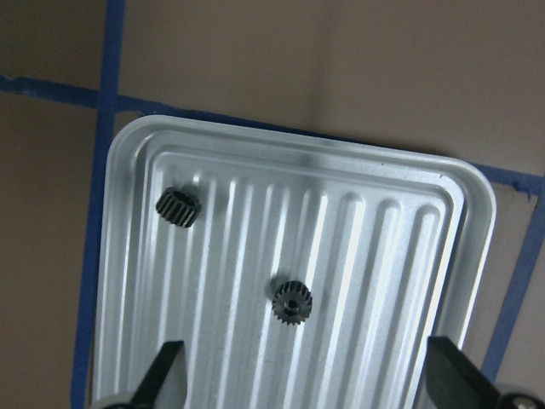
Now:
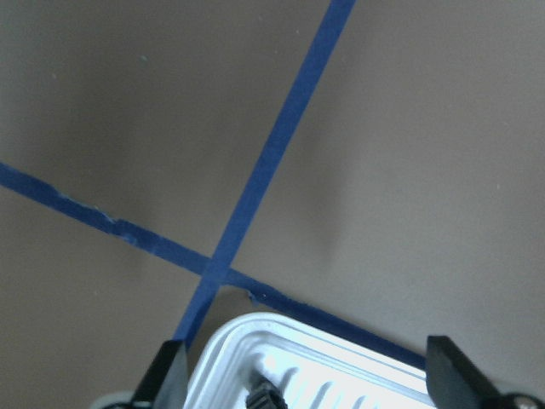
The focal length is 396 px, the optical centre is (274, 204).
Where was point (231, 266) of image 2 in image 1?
[118, 93]
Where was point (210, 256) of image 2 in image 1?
[98, 89]
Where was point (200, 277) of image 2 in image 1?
[96, 110]
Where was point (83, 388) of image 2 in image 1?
[38, 235]
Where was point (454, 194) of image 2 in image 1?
out of view
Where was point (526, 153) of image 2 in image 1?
out of view
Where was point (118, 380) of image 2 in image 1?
[62, 220]
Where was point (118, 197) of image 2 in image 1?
[10, 58]
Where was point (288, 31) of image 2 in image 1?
out of view
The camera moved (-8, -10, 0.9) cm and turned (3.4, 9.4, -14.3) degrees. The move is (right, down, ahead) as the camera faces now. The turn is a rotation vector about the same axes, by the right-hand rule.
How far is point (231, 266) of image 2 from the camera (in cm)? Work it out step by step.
In image 1: (118, 93)
Lens distortion: small
With the camera's turn undone = (118, 93) rotated by (-3.4, -9.4, 14.3) degrees = (74, 65)
Shift in y = 65 − 266 = -201 px
Pixels from centre = 65 − 204 = -139 px
Depth = (focal length × move down − pixels from centre × move ahead) / shift = (396 × (-10) − (-139) × 0.9) / (-201) = (-3960 − (-125.1)) / (-201) = -3834.9 / (-201) = 19.1 cm
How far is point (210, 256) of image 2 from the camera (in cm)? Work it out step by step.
In image 1: (98, 89)
Lens distortion: small
With the camera's turn undone = (98, 89) rotated by (-3.4, -9.4, 14.3) degrees = (53, 55)
Shift in y = 55 − 256 = -201 px
Pixels from centre = 55 − 204 = -149 px
Depth = (focal length × move down − pixels from centre × move ahead) / shift = (396 × (-10) − (-149) × 0.9) / (-201) = (-3960 − (-134.1)) / (-201) = -3825.9 / (-201) = 19.0 cm
